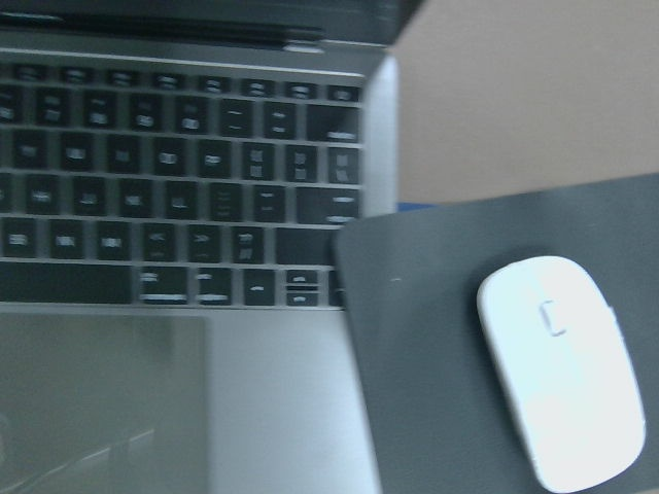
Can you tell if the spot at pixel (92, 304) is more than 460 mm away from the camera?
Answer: Nope.
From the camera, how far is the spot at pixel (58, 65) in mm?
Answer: 233 mm.
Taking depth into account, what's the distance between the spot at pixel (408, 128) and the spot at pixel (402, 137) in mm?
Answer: 6 mm.
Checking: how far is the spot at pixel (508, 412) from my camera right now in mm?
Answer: 263 mm.
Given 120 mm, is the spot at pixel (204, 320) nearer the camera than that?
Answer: Nope.
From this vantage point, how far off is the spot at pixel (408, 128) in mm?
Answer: 258 mm.
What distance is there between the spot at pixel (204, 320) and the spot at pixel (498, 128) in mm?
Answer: 190 mm.
